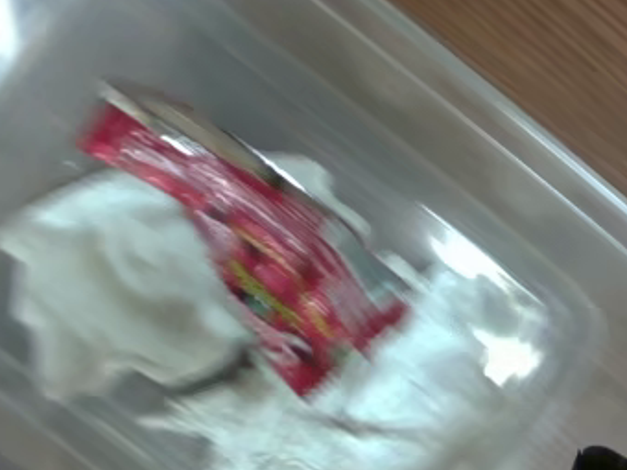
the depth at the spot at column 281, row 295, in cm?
~23.0 centimeters
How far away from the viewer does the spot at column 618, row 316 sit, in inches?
~11.1 inches
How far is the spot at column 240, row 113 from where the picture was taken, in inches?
~10.6 inches
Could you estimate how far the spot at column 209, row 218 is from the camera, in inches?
~9.1 inches
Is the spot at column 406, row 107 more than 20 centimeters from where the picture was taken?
yep
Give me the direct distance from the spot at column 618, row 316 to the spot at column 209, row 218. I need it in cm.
~19.4 centimeters
